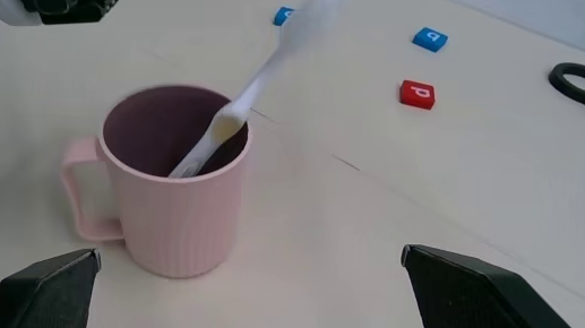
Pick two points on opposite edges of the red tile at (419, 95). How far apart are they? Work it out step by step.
Actual span: about 3.3 cm
Opposite edges: (400, 91), (434, 98)
Span in the image = sqrt((434 - 400)^2 + (98 - 91)^2) = 35 px
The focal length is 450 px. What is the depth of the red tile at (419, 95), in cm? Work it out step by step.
Depth = focal length * actual span / span in the image = 450 * 3.3 / 35 = 42.4 cm
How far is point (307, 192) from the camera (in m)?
0.352
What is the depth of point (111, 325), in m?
0.270
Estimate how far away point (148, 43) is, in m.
0.476
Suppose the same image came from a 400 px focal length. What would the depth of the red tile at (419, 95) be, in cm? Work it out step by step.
Depth = focal length * actual span / span in the image = 400 * 3.3 / 35 = 37.7 cm
